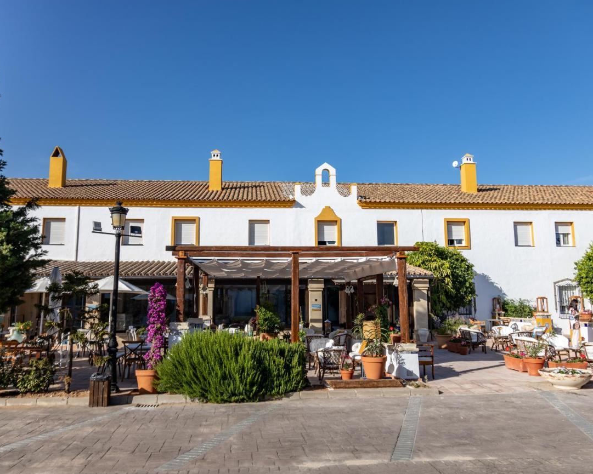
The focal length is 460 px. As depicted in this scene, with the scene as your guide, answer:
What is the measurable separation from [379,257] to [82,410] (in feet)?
23.1

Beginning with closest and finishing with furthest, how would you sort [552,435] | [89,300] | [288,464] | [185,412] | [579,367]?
[288,464], [552,435], [185,412], [579,367], [89,300]

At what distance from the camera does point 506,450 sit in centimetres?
548

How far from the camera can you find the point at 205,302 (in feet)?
53.0

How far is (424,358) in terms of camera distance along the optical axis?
12780 mm

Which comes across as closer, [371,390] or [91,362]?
[371,390]

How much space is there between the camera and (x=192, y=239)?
20.6 metres

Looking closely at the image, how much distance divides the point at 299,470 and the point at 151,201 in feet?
56.9

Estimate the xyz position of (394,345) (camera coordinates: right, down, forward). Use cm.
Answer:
(203, 226, 964)

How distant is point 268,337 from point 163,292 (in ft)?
14.8

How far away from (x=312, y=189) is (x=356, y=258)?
969cm

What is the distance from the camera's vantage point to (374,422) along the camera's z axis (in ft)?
22.0

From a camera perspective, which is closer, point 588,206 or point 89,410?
point 89,410

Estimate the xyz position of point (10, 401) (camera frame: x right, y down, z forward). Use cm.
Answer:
(-483, 279, 783)

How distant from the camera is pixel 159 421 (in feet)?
22.3

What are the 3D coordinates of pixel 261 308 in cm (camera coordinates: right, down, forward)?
(-97, 200, 1297)

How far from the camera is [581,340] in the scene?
1201cm

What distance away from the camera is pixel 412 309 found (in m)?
19.1

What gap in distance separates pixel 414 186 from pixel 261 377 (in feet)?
60.1

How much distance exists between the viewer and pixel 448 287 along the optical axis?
19.2 metres

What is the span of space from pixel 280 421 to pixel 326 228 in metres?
14.5

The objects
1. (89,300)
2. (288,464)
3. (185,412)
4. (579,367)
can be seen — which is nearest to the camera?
(288,464)

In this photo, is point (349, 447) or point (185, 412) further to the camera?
point (185, 412)
